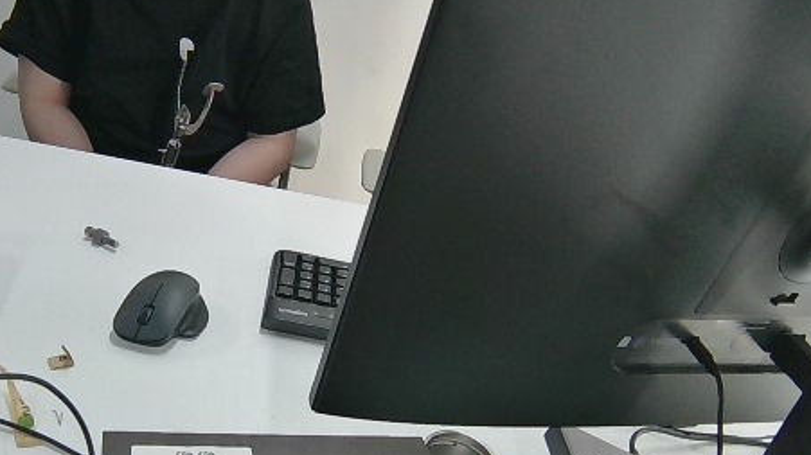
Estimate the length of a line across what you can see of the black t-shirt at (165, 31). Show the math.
Real span ~ 50.0 cm
Edges: (13, 12), (316, 51)
Apparent span = sqrt((316 - 13)**2 + (51 - 12)**2) = 305 px
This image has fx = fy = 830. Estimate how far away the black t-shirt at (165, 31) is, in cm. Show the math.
Distance = focal length * real span / apparent span = 830 * 50.0 / 305 = 136.1 cm
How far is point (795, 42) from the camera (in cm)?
38.3
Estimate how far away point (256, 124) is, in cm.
142.9
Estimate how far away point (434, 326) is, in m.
0.458
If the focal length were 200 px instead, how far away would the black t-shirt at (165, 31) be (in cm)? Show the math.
Distance = focal length * real span / apparent span = 200 * 50.0 / 305 = 32.8 cm
